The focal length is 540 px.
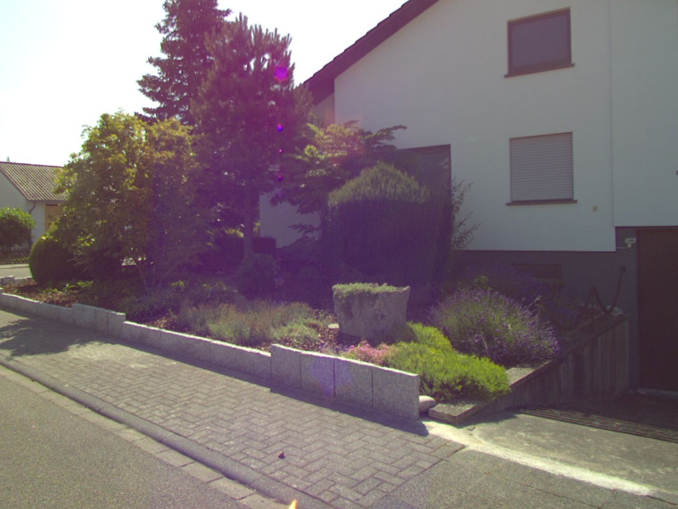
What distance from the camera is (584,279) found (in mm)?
11730

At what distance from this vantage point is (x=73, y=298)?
32.6 ft

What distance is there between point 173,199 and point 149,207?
0.81 meters

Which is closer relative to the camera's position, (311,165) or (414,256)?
(414,256)

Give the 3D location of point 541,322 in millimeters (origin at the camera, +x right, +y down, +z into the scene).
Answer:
(2315, 758, 6631)

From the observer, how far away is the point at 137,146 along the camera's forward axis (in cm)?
997

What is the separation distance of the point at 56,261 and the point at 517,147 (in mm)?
10592

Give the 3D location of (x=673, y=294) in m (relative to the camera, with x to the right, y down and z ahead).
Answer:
(6.40, 0.73, 11.37)

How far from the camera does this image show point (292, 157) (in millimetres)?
10587

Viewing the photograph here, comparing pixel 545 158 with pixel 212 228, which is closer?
pixel 212 228

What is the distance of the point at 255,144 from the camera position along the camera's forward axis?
38.6 ft

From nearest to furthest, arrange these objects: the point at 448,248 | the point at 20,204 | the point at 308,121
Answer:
the point at 448,248
the point at 308,121
the point at 20,204

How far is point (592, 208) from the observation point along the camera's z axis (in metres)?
11.6

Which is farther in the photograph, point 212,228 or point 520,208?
point 520,208

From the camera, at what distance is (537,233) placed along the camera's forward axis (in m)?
12.1

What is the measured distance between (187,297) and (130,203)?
7.37 feet

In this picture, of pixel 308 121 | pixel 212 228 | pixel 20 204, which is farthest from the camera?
pixel 20 204

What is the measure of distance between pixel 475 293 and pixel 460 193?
211 inches

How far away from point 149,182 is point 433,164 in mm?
6762

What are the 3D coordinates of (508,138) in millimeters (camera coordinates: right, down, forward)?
(3666, -2468, 12230)

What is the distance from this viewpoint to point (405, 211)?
8.84 metres

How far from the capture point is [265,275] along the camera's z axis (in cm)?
1016

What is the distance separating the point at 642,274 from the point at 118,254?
10.2m
